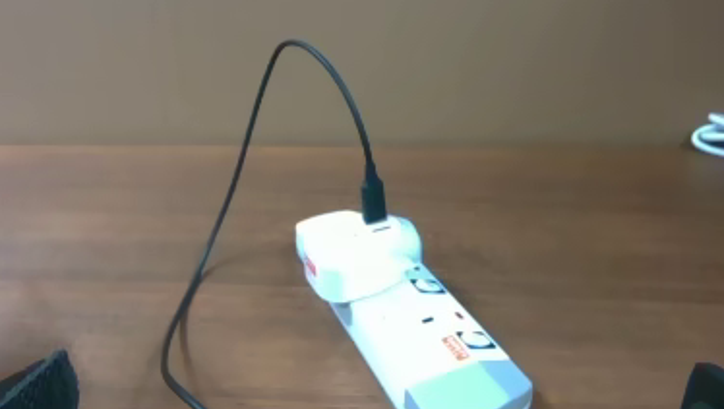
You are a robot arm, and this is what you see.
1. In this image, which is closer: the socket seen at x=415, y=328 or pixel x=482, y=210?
The socket seen at x=415, y=328.
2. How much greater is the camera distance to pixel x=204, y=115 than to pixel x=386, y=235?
10.6in.
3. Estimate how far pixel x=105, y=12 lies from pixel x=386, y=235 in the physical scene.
15.7in.
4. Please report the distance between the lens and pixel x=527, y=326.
15.8in.
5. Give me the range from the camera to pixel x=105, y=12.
23.7in.
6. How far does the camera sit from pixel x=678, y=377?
14.2in.
